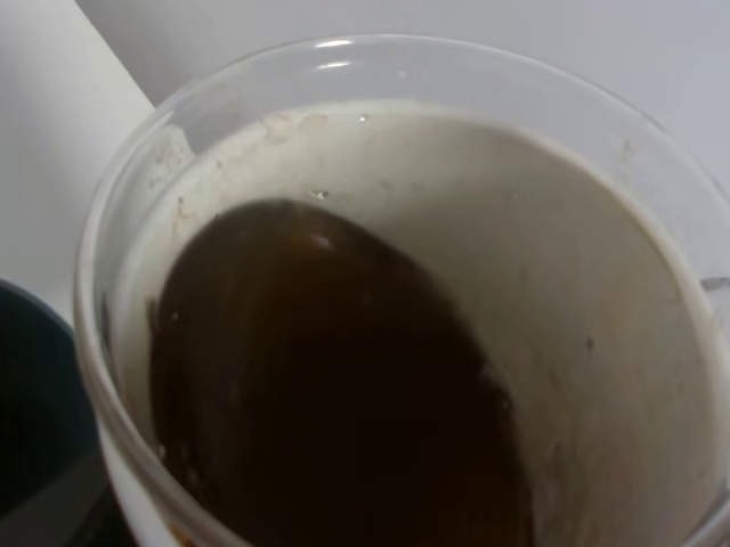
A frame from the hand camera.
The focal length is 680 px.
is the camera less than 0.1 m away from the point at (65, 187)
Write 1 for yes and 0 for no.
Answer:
0
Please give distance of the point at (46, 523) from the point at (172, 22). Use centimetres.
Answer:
28.7 cm.
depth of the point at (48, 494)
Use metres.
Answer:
0.088 m.
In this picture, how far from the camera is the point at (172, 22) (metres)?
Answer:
0.325 m.
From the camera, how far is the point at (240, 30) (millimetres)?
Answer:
335 mm.
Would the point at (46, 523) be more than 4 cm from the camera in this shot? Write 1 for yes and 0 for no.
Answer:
1
